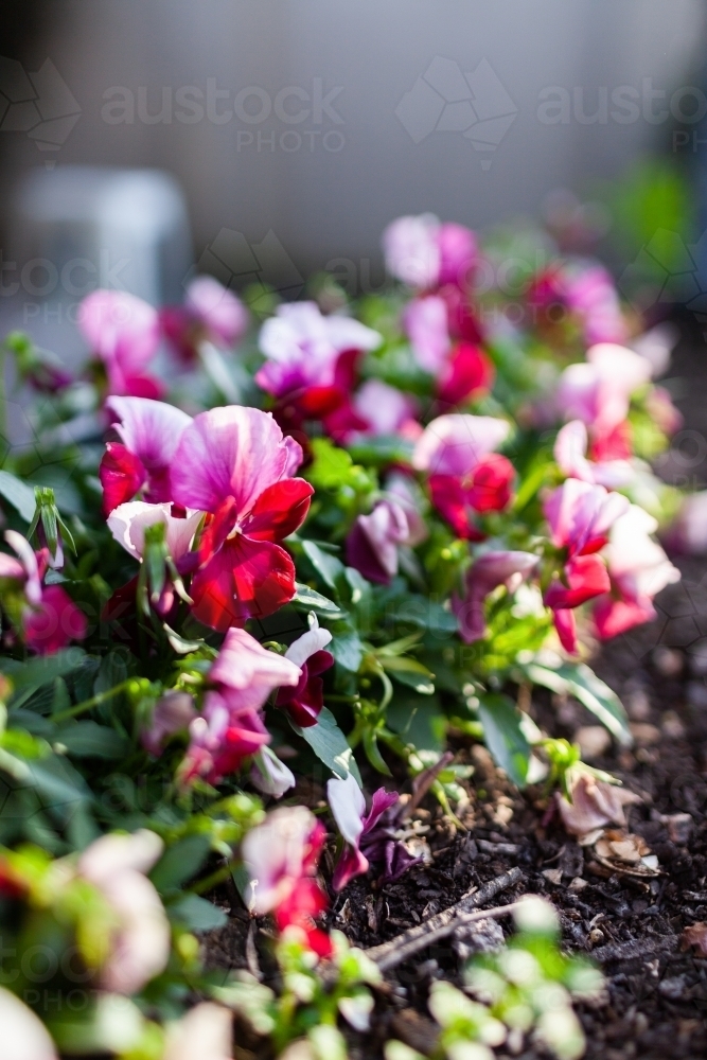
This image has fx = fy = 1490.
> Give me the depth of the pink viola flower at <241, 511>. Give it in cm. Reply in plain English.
Measured from the camera, the pink viola flower at <241, 511> is 31.9 cm away.
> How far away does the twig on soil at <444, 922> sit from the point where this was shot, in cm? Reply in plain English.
The twig on soil at <444, 922> lies at roughly 33.1 cm from the camera.
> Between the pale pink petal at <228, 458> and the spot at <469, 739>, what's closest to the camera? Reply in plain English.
Depth-wise, of the pale pink petal at <228, 458> and the spot at <469, 739>, the nearer is the pale pink petal at <228, 458>.
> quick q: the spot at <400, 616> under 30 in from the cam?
yep
